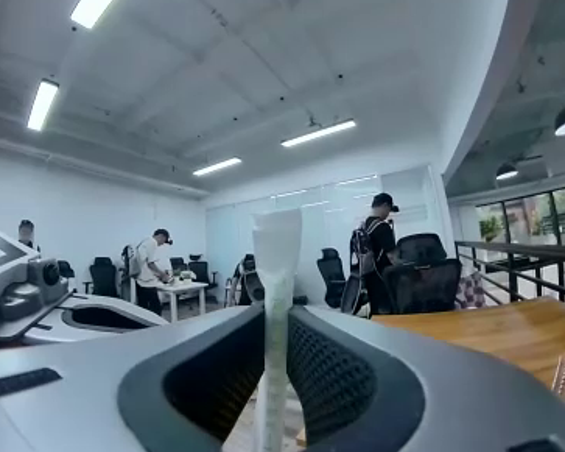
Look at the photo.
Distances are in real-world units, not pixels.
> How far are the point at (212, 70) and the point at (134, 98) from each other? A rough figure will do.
around 1.6 m
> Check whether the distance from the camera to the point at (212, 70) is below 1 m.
no
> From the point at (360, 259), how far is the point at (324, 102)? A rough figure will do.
around 2.8 m
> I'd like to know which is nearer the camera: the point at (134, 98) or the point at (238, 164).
the point at (134, 98)
